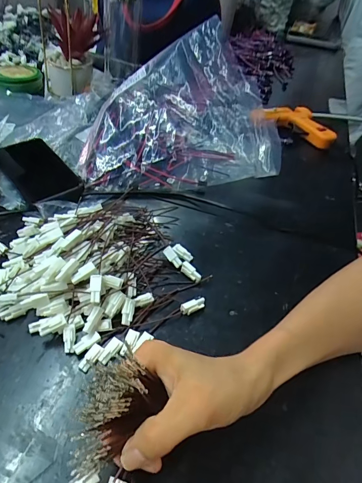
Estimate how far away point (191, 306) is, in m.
0.33
